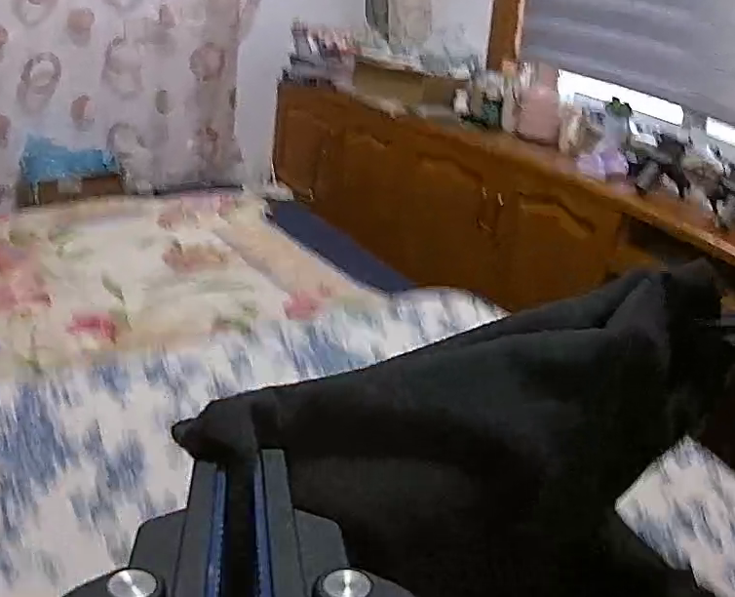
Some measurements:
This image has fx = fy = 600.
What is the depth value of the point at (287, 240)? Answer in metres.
1.38 meters
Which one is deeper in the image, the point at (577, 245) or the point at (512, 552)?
the point at (577, 245)
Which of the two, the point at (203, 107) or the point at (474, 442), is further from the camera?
the point at (203, 107)
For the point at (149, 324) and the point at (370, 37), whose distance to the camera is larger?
the point at (370, 37)
